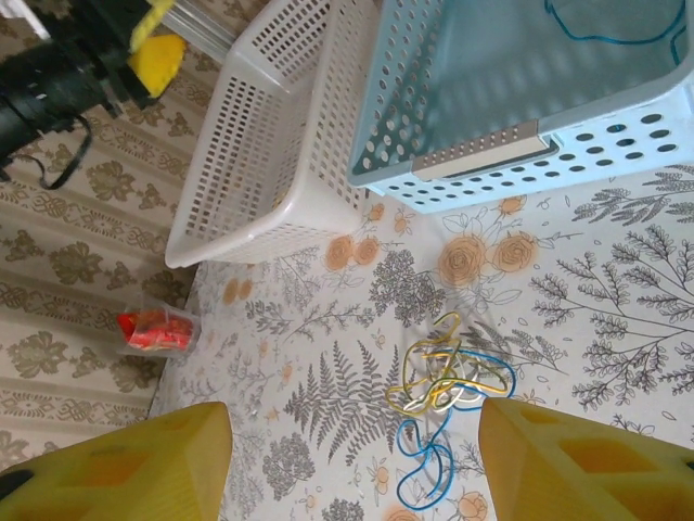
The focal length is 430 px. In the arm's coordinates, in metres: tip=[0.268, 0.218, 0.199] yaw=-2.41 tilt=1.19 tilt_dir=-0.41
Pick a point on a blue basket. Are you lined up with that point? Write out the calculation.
Blue basket: at (510, 141)
Where the gripper would land if lowered straight down: (630, 475)
Offset right in the image ≈ 0.020 m (measured parallel to the ground, though from here the point appears left of the landing spot)
Offset up in the image ≈ 0.147 m
Image right, in the arm's axes = (cos(yaw), sin(yaw)) = (cos(-2.41), sin(-2.41)) = (-0.744, -0.668)
Image up, in the arm's axes = (-sin(yaw), cos(yaw)) = (0.668, -0.744)
Move = offset right · image right + offset up · image up = 0.020 · (-0.744, -0.668) + 0.147 · (0.668, -0.744) = (0.083, -0.123) m
New position = tip + move = (0.268, 0.218) + (0.083, -0.123) = (0.351, 0.095) m
Length of the move = √(0.083² + (-0.123)²) = 0.148 m
Lined up (within 0.02 m)? 0.148 ≥ 0.02, so no
